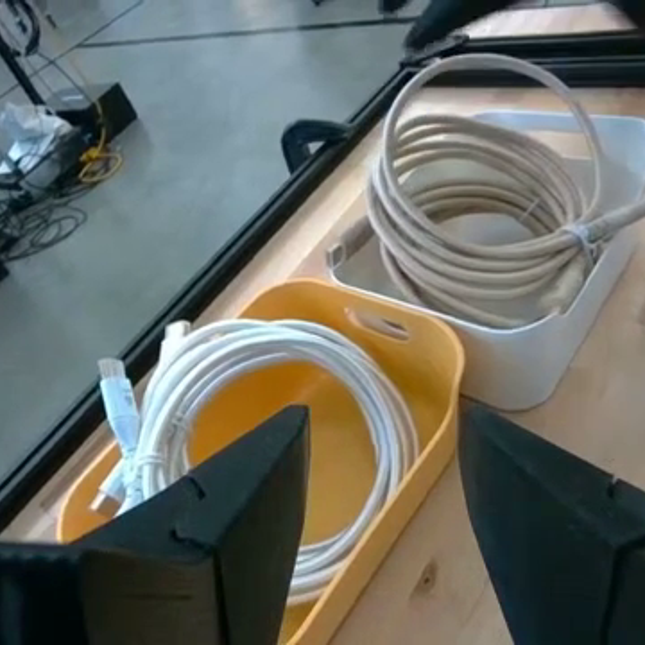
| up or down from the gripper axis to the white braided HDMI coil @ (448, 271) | down |
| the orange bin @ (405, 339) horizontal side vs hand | right |
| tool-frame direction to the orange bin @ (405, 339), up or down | down |
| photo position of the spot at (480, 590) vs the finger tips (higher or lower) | lower |
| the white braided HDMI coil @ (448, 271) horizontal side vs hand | right |
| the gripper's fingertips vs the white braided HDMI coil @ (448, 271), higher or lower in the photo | lower |
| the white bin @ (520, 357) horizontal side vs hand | right |
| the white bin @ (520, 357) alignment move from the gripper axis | 101 mm right; 69 mm down |
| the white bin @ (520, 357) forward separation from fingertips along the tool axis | 196 mm |
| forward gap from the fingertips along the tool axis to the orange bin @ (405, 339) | 216 mm |
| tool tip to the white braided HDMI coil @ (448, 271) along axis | 231 mm |
